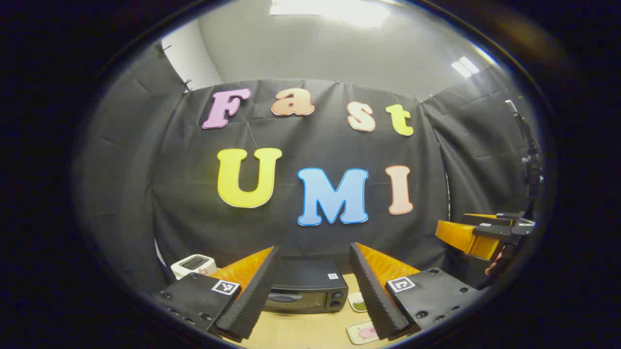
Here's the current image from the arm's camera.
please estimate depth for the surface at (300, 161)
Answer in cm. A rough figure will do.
77 cm.
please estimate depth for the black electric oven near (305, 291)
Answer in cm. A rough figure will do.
35 cm.
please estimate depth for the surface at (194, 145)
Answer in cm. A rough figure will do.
70 cm.
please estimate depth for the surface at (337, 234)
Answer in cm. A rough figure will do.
72 cm.
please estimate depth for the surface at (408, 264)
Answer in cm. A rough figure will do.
71 cm.
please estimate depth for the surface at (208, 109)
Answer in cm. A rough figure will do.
76 cm.
